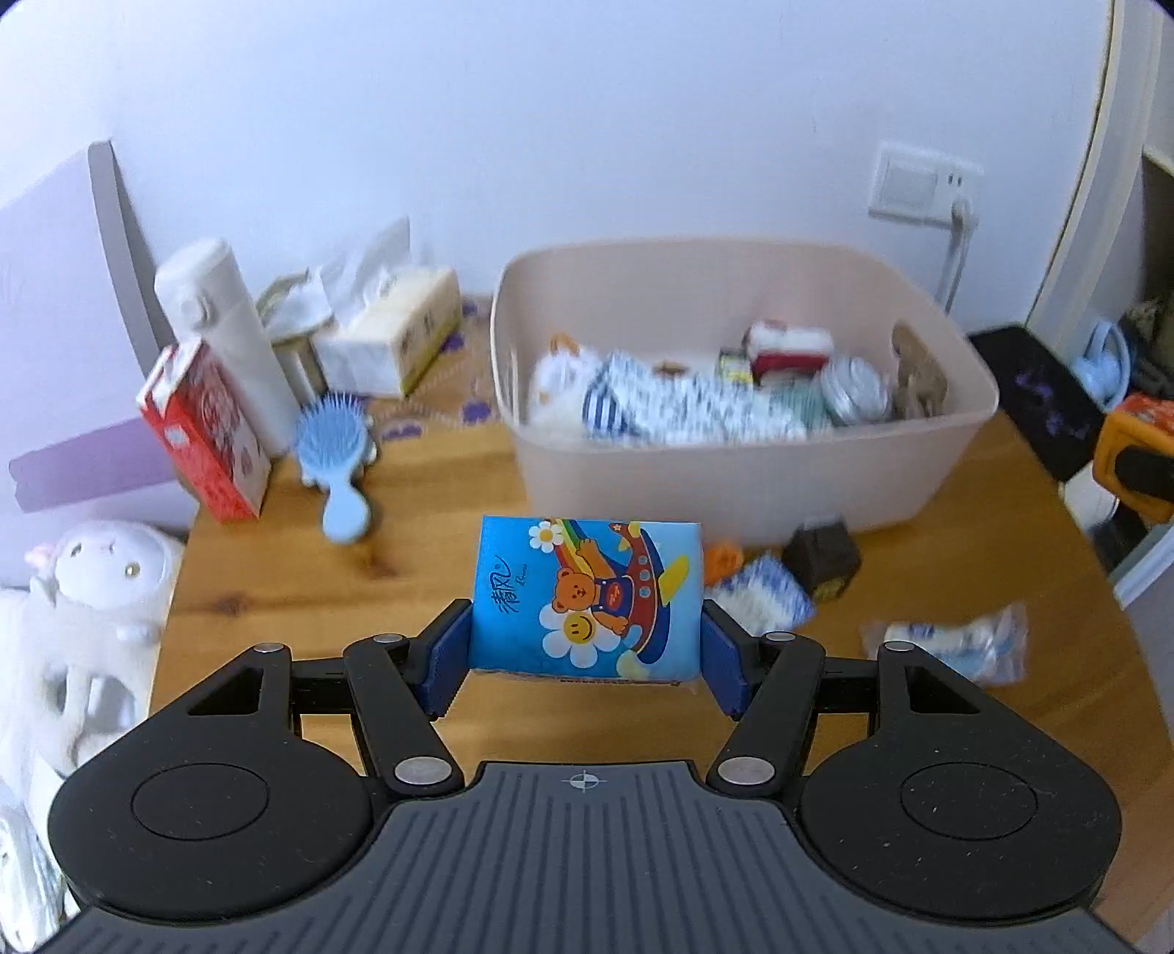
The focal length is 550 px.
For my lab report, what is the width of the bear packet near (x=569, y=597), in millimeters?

39 mm

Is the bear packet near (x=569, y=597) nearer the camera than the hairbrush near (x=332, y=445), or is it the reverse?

the bear packet

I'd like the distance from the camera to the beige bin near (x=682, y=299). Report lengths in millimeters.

385 mm

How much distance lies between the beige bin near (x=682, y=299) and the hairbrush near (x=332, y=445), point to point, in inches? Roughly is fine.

11 in

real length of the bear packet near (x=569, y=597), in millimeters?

56 mm

